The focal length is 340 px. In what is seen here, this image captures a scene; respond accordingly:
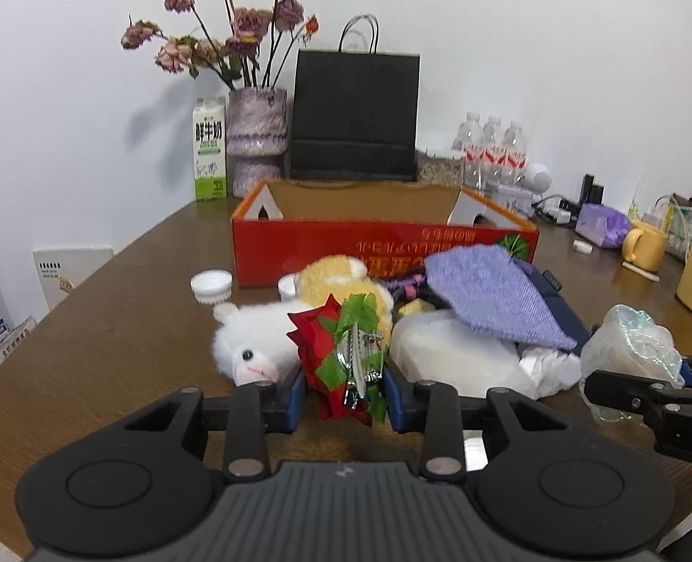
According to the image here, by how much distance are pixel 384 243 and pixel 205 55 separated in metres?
0.616

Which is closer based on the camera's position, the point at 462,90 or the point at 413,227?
the point at 413,227

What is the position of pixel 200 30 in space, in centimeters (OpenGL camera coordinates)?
(-35.9, 62.0, -60.7)

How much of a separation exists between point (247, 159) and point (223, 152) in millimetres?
68

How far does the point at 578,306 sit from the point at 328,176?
53.3 cm

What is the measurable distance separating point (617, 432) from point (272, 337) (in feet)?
0.822

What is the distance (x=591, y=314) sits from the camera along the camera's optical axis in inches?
12.33

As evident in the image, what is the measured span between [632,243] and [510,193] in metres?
0.303

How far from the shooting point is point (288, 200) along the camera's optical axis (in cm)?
52.1

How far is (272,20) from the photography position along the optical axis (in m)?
0.484

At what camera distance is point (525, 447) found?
0.197 feet

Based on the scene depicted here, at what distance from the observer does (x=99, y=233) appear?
2.728 feet

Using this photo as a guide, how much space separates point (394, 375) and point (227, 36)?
0.861 m

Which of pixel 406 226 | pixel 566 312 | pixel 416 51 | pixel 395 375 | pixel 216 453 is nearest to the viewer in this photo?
pixel 395 375

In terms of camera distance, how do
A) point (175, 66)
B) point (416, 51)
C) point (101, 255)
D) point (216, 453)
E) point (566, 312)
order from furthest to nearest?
point (101, 255)
point (416, 51)
point (175, 66)
point (566, 312)
point (216, 453)

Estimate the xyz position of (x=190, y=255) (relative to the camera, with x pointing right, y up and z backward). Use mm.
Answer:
(-205, 34, -411)

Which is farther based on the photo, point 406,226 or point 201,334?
point 406,226

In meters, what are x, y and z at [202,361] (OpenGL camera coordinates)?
(-0.106, -0.060, -0.231)

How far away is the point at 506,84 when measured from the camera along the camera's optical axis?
2.251ft

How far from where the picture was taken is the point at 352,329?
143 millimetres

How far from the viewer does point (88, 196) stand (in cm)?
77.9

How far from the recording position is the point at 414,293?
0.311 metres

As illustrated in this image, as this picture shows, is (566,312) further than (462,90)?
No
